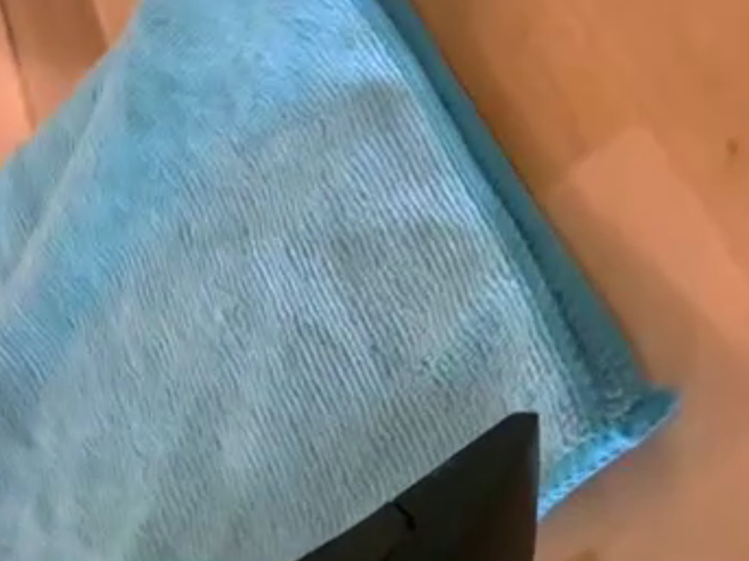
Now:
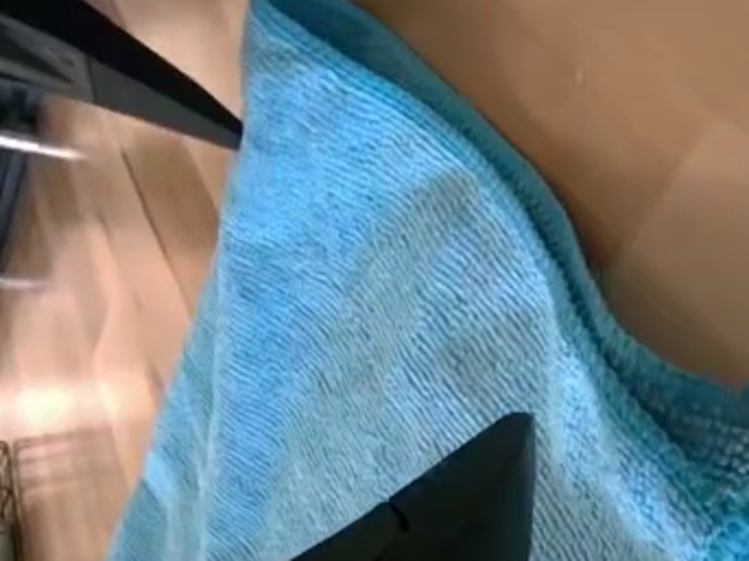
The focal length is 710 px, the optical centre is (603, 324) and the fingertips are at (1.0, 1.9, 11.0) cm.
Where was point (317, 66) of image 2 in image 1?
out of view
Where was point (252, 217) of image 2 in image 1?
[173, 44]
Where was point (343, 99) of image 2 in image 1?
out of view
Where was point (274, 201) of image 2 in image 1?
[204, 40]
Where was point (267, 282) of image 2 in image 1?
[160, 114]
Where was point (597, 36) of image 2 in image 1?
[562, 17]
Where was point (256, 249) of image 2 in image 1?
[162, 78]
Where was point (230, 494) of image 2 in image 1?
[34, 313]
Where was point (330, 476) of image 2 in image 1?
[164, 321]
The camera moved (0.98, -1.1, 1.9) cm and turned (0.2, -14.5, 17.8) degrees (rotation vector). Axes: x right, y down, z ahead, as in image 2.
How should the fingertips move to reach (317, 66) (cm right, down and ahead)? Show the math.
Match in image 1: out of view, so can't triangulate
Estimated depth: about 16.5 cm
Right of the camera = (x - centre x) * depth / focal length = (317 - 603) * 16.5 / 710 = -6.6 cm
Down from the camera = (y - centre y) * depth / focal length = (66 - 324) * 16.5 / 710 = -6.0 cm
Offset = (right, down, depth) - fingertips = (-6.6, -6.0, 16.5) - (1.0, 1.9, 11.0) = (-7.6, -7.9, 5.5) cm
Between the fingers? no
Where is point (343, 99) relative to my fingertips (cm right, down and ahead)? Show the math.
Match in image 1: out of view, so can't triangulate
Estimated depth: about 16.2 cm
Right of the camera = (x - centre x) * depth / focal length = (343 - 603) * 16.2 / 710 = -5.9 cm
Down from the camera = (y - centre y) * depth / focal length = (99 - 324) * 16.2 / 710 = -5.1 cm
Offset = (right, down, depth) - fingertips = (-5.9, -5.1, 16.2) - (1.0, 1.9, 11.0) = (-6.9, -7.0, 5.2) cm
Between the fingers? no
